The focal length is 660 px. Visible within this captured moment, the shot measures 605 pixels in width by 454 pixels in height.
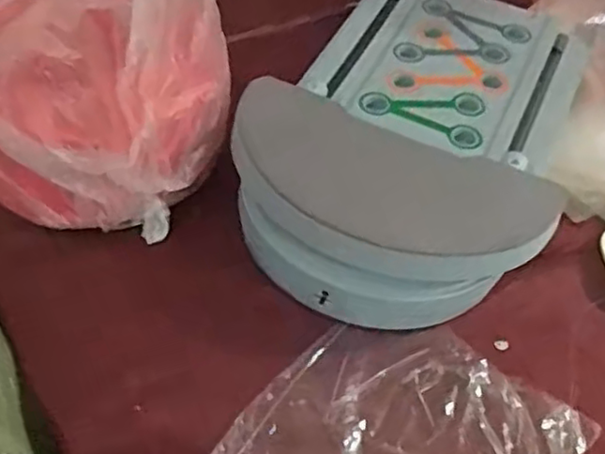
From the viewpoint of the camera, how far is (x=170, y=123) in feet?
2.025

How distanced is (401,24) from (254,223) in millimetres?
352

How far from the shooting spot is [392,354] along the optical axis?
24.69 inches

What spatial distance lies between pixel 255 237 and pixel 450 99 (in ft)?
0.961

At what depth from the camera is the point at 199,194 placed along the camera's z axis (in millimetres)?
707

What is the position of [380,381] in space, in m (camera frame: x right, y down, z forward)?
(0.072, 0.143, 0.607)

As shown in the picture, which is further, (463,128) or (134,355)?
(463,128)

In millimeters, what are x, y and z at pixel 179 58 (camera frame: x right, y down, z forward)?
(-109, -148, 600)

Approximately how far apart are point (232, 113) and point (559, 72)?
16.12 inches

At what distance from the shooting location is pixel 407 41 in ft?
2.671

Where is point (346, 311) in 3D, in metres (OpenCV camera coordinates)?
(0.042, 0.081, 0.629)

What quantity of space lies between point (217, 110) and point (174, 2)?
10.3 centimetres

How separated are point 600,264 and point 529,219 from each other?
170 millimetres

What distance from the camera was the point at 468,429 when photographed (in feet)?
1.909

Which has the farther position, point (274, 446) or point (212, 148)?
point (212, 148)

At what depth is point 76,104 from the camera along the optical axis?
2.004 ft

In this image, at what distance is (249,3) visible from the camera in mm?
1085

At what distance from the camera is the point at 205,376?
60.2cm

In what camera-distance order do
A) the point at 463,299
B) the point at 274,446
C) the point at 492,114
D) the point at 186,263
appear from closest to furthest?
1. the point at 274,446
2. the point at 463,299
3. the point at 186,263
4. the point at 492,114

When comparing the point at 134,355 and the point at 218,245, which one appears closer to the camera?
the point at 134,355

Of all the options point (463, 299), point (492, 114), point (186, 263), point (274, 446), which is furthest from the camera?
point (492, 114)

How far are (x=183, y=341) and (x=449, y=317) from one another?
0.846 ft

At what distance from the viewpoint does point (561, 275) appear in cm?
69.7
